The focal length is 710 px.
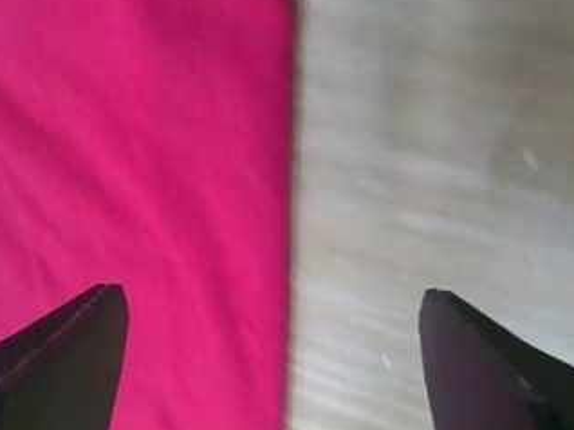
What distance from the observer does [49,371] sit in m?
0.105

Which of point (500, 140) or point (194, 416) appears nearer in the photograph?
point (500, 140)

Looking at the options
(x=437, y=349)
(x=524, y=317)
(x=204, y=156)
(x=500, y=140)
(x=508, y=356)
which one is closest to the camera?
(x=508, y=356)

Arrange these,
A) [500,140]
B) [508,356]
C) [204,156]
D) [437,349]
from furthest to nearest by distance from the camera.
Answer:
[204,156]
[500,140]
[437,349]
[508,356]

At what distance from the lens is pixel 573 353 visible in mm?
181

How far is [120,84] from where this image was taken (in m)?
0.208

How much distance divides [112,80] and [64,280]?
95mm

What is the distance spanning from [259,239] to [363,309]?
37 mm

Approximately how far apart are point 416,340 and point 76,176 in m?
0.123

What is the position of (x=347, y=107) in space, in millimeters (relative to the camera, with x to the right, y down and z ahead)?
(15, -27, 179)

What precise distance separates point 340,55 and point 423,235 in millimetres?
52

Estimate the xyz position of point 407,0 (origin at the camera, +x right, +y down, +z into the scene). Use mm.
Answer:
(27, -48, 158)

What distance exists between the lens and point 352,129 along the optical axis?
0.181 m

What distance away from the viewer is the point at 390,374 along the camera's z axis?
21.6 centimetres

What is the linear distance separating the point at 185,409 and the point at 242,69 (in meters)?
0.145

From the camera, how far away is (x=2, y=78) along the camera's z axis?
0.761 feet

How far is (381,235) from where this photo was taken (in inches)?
7.59

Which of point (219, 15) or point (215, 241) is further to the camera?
point (215, 241)

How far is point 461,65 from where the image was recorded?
159mm

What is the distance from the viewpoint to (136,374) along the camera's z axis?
277mm

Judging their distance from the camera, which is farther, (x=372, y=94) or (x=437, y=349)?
(x=372, y=94)

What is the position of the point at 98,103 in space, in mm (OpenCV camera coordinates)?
(-58, -34, 216)
